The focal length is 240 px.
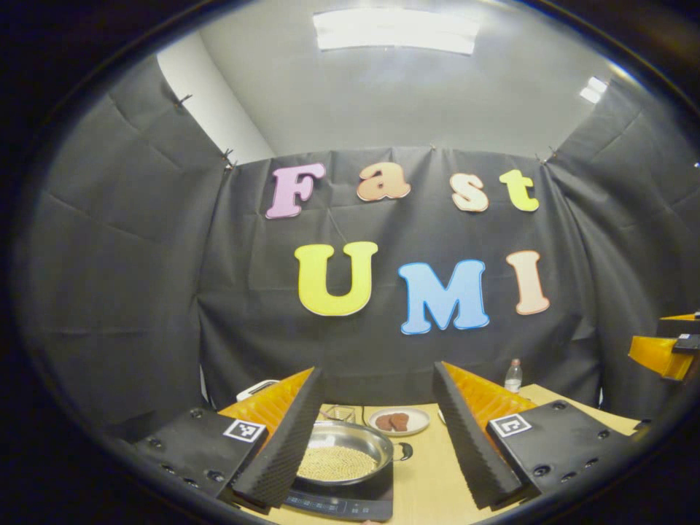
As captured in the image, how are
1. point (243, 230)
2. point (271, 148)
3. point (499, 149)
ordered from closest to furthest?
1. point (243, 230)
2. point (499, 149)
3. point (271, 148)

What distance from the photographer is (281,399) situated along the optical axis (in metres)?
0.097

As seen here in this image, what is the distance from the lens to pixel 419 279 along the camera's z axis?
3.037 feet

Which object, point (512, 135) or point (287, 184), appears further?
point (512, 135)

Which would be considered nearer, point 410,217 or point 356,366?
point 356,366

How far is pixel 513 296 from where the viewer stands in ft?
2.723

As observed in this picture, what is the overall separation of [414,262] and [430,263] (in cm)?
6.9

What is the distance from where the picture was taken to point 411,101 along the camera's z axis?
1.729m

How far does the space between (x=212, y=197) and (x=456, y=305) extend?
4.622 ft

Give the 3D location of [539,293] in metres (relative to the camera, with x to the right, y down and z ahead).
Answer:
(0.860, 0.160, 0.799)

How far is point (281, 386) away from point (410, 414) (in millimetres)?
835

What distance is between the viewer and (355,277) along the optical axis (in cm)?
95.0

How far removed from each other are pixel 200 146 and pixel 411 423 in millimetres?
1775

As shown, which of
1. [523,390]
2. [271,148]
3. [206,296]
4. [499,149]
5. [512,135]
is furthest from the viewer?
[271,148]

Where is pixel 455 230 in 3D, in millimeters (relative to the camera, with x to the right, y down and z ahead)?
(475, -170, 971)

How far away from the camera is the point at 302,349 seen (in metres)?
0.890

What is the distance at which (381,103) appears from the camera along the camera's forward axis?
1.812m

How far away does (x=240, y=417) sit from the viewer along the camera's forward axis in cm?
7.2

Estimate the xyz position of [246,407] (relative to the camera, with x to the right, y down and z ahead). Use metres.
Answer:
(-0.051, 0.077, 0.082)

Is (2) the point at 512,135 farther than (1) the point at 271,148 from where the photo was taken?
No

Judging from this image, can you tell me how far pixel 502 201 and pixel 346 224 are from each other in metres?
0.826

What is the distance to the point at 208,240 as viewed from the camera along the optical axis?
3.536 ft

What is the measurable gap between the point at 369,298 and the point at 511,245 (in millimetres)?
730
